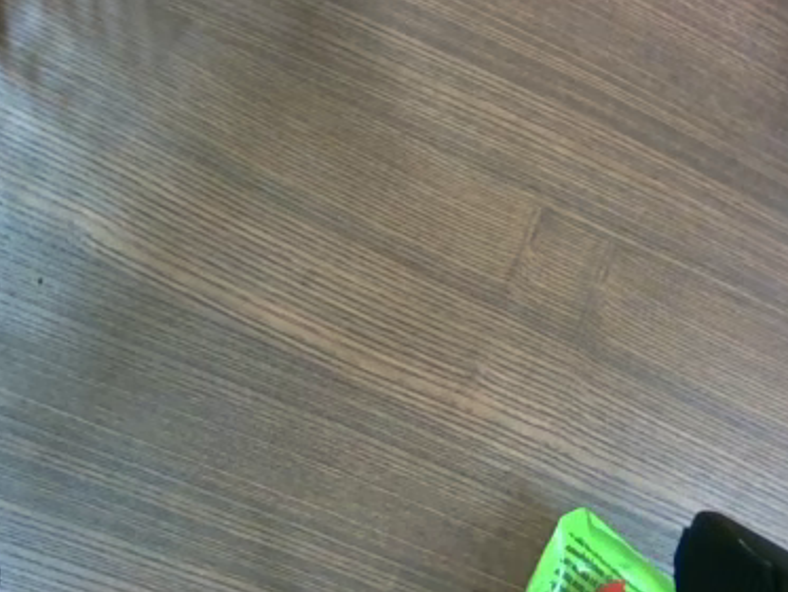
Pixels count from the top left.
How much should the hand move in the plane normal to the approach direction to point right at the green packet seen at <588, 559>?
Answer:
right by 3.7in, then down by 5.0in
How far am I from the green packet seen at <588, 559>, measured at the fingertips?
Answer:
7.8in
